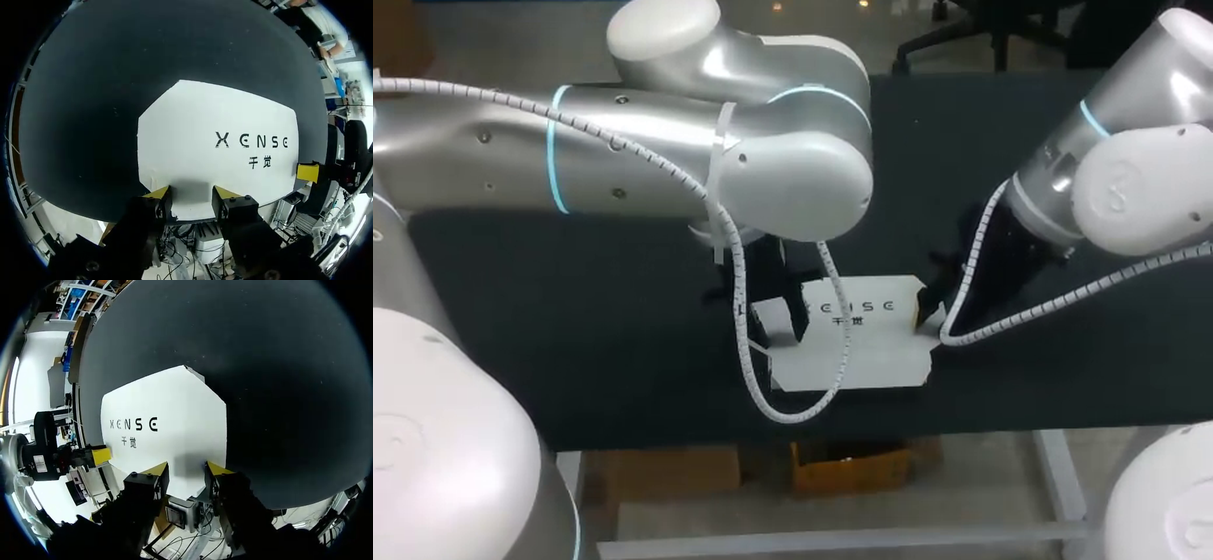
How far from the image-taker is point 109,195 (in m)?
0.140

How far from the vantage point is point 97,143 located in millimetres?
132

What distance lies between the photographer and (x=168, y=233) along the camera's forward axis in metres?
0.810

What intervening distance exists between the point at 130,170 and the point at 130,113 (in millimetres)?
75

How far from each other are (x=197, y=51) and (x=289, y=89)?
0.229 meters

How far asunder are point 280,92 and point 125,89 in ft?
0.927

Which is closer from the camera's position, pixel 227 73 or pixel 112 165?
pixel 112 165

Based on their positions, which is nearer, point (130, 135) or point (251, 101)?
point (130, 135)

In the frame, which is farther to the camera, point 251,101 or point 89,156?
point 251,101

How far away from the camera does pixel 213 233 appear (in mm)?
786

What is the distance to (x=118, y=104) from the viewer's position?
135 millimetres

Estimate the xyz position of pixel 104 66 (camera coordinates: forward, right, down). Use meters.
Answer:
(0.122, -0.133, -0.119)

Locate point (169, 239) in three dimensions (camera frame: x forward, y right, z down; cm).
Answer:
(80.4, -19.3, 81.0)

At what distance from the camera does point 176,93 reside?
0.150 m

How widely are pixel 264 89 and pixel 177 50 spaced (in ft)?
0.542

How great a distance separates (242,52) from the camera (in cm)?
16.8

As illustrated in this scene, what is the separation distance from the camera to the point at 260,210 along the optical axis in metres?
1.191

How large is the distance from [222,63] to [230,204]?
19.3cm

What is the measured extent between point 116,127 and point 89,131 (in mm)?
47

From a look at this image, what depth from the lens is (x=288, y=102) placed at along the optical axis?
0.201 m

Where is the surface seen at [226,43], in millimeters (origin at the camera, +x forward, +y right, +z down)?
(160, 61, -182)
